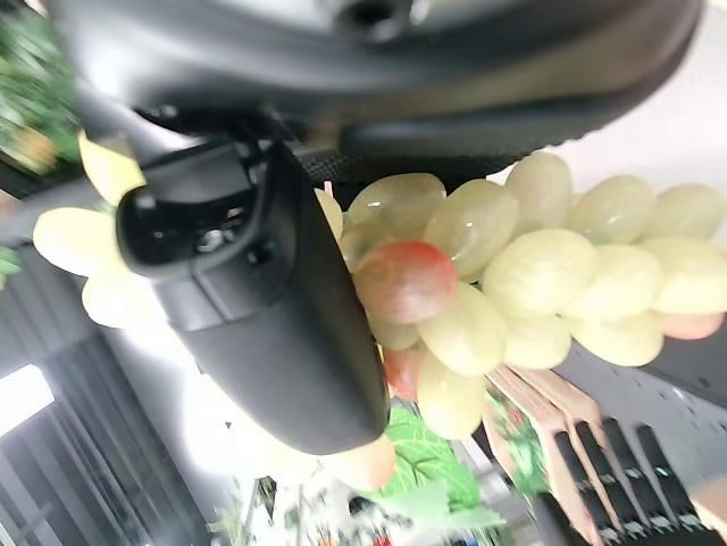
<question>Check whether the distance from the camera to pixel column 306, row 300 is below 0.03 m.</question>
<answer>no</answer>
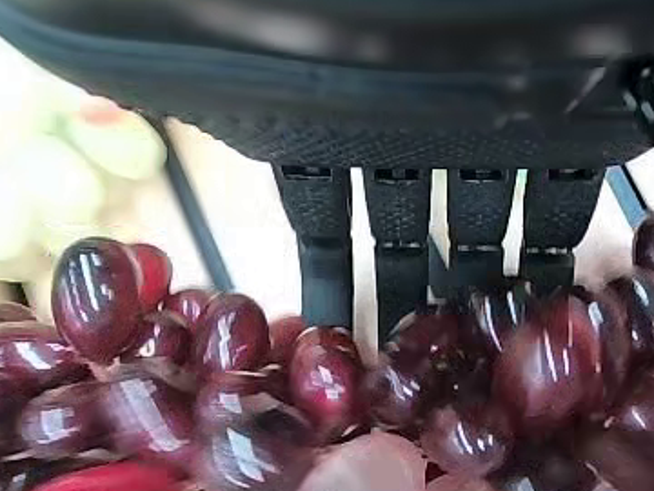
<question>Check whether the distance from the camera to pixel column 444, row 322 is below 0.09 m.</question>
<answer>no</answer>
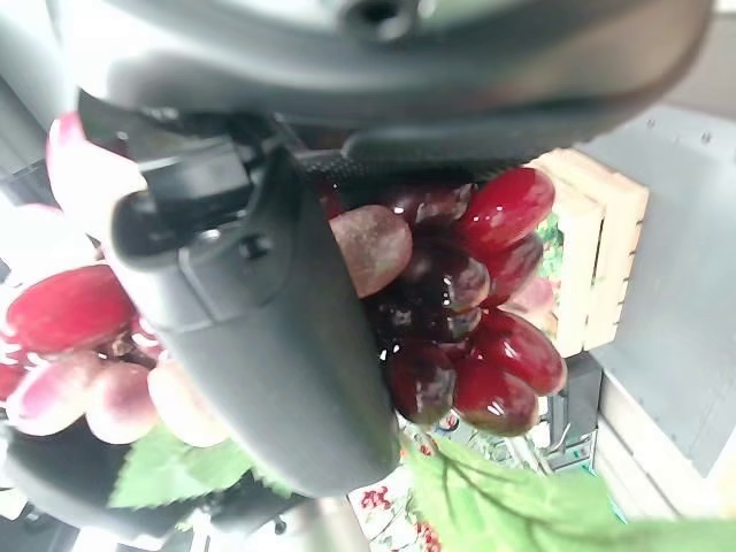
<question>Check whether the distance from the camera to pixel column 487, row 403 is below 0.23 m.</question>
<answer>yes</answer>
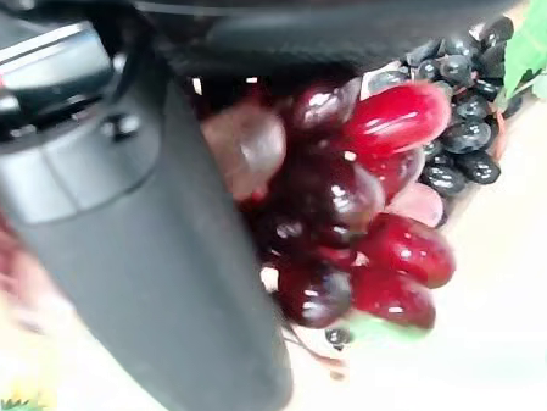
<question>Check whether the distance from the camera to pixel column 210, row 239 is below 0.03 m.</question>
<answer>no</answer>
